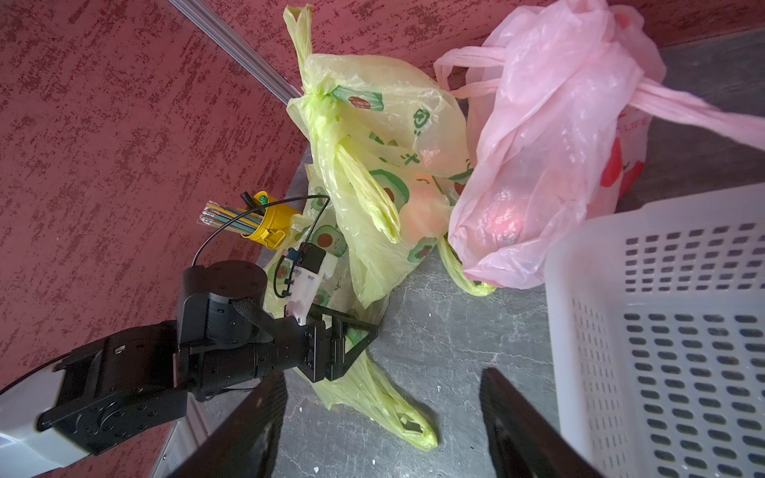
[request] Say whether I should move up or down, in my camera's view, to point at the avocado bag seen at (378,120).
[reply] Head up to aim at the avocado bag seen at (378,120).
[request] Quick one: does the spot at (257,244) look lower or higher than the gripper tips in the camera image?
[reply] The spot at (257,244) is higher in the camera image.
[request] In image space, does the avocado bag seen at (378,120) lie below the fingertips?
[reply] No.
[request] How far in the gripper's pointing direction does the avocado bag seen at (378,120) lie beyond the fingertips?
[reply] 8.0 inches or so.
